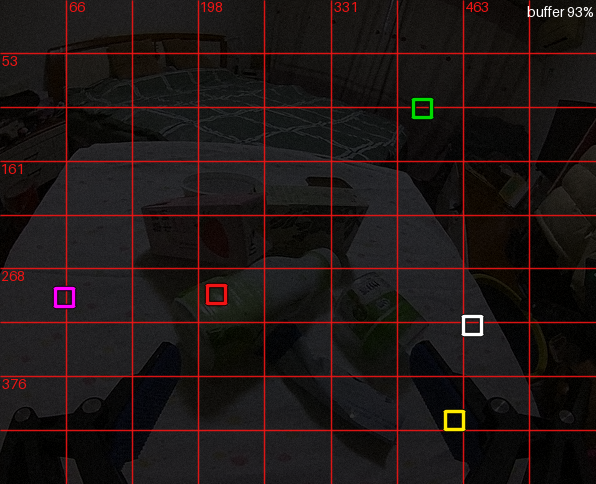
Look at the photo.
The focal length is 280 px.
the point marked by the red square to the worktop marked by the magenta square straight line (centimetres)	16.7
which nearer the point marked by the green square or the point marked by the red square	point marked by the red square
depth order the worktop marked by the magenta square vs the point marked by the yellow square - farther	worktop marked by the magenta square
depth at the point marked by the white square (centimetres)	28.8
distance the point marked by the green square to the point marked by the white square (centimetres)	300.7
